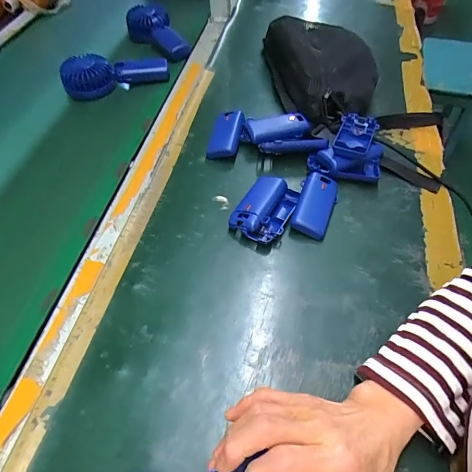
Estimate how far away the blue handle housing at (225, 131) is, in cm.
53.4
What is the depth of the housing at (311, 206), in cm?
45.3
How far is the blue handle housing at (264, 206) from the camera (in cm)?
44.9
